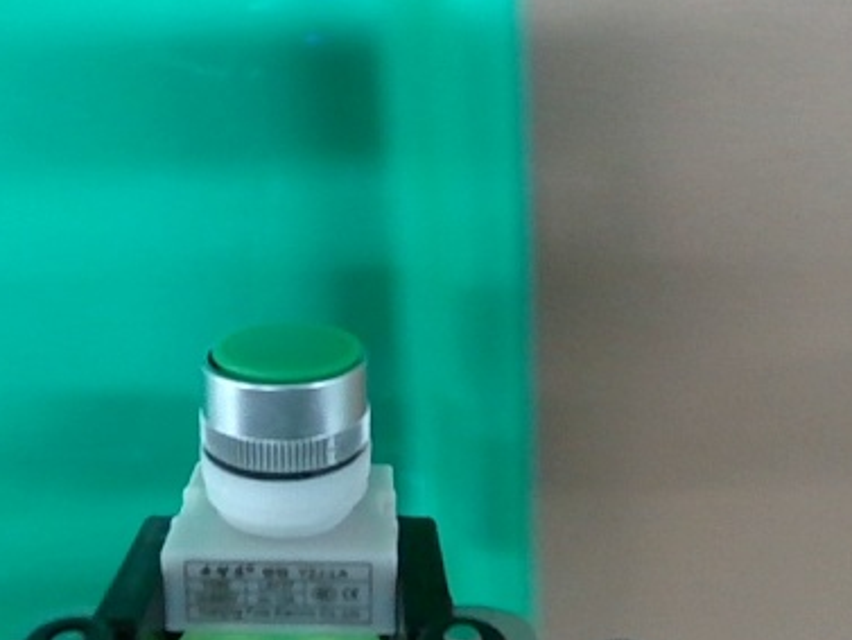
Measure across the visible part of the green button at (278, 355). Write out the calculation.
Real size: about 2.5 cm
Edges: (211, 355), (362, 355)
Apparent size = 362 - 211 = 151 px
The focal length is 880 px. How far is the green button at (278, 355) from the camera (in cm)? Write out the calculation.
Depth = focal length * real size / apparent size = 880 * 2.5 / 151 = 14.6 cm
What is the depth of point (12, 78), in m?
0.198
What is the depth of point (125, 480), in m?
0.229
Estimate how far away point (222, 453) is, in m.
0.138
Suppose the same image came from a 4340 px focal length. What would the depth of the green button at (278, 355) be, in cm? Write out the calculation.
Depth = focal length * real size / apparent size = 4340 * 2.5 / 151 = 71.9 cm
